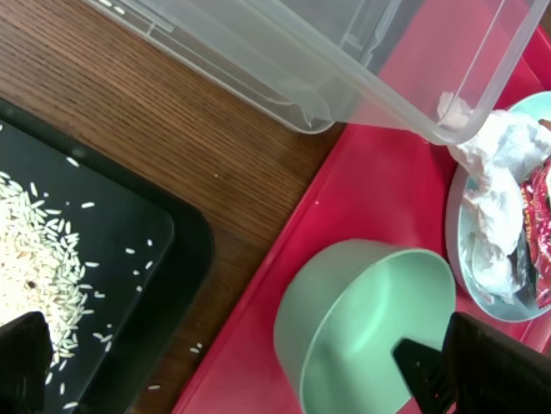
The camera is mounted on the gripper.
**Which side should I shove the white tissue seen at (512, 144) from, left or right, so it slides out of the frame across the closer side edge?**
left

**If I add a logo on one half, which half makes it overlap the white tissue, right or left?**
right

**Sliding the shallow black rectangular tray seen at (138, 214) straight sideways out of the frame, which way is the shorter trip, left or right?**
left

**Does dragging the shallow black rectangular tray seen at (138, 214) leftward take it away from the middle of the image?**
yes

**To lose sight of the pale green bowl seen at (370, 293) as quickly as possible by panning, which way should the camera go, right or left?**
left

